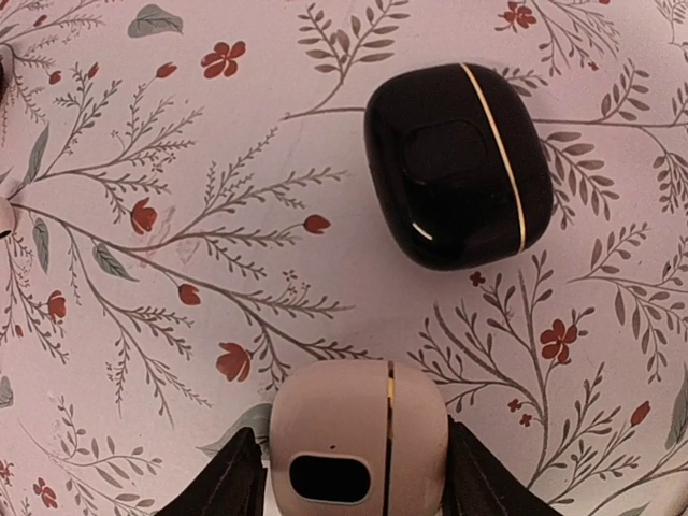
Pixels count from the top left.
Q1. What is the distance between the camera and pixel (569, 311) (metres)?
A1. About 0.095 m

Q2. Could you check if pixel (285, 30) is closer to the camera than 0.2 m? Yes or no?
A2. Yes

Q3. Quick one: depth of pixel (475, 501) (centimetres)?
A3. About 6.6 cm

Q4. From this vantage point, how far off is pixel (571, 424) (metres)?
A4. About 0.091 m

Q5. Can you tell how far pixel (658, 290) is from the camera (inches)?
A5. About 3.6 in

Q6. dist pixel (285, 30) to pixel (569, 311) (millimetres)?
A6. About 129 mm

